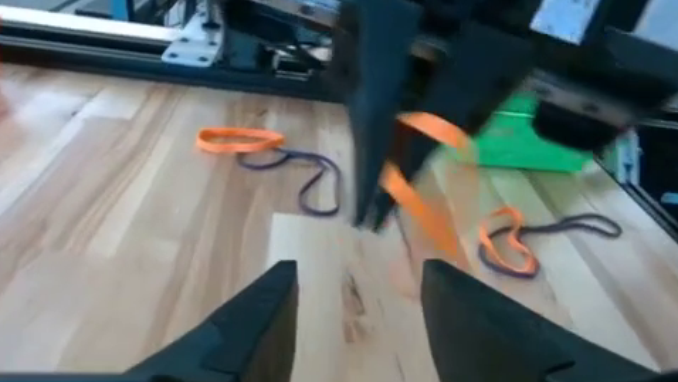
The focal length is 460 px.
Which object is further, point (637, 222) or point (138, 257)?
point (637, 222)

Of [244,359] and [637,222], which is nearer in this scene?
[244,359]

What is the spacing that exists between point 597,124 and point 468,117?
0.07 metres

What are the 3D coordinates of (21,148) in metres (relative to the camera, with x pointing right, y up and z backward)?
(-0.237, 0.032, -0.333)

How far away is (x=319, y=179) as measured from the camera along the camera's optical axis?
14.17 inches

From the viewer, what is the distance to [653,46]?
6.68 inches

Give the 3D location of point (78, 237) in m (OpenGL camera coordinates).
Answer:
(-0.155, -0.028, -0.266)

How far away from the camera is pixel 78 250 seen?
257 mm

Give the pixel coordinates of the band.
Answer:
[424, 186]

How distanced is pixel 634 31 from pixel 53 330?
1.808 feet

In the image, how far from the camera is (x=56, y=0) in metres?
3.41

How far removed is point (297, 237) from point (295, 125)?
0.16 m

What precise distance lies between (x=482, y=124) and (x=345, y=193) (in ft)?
0.58

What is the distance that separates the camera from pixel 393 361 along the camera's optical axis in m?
0.23

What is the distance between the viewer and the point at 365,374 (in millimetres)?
221

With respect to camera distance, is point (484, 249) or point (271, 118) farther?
point (271, 118)

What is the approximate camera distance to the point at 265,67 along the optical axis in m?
0.49

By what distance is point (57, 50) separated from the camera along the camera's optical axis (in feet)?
1.49
